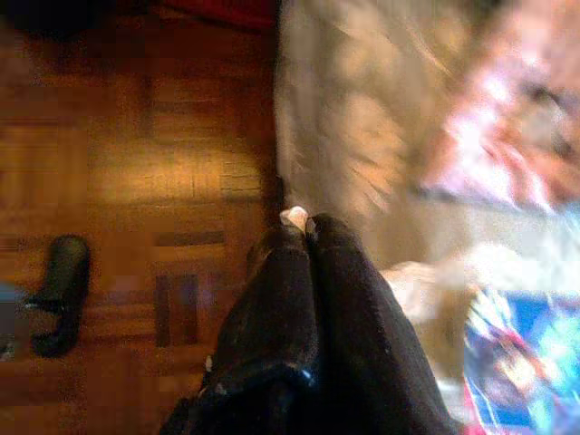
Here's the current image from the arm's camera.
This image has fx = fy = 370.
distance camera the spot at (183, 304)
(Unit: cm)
About 66.6 cm.
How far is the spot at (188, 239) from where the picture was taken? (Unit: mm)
About 673 mm.
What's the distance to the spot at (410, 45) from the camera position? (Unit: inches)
Approximately 11.0 in.
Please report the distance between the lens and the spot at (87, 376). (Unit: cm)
Roughly 64.0 cm.
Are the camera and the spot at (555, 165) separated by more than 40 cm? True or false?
False.
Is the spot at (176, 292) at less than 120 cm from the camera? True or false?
True.
